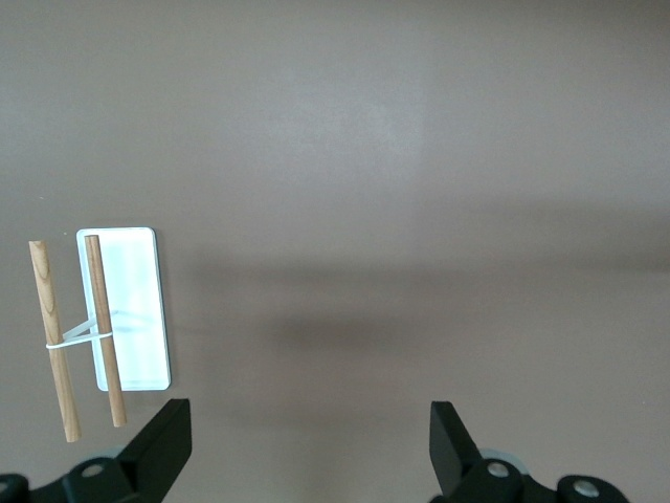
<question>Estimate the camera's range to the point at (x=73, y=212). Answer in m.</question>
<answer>I'd say 0.557m.</answer>
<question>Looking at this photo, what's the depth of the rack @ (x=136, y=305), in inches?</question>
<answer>22.7in.</answer>
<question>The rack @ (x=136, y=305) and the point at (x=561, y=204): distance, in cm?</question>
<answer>Approximately 60.9cm.</answer>
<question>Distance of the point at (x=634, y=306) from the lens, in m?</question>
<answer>Looks like 0.573m.</answer>
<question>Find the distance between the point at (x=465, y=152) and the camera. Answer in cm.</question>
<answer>Roughly 53.8cm.</answer>
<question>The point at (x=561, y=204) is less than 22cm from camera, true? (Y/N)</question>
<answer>N</answer>
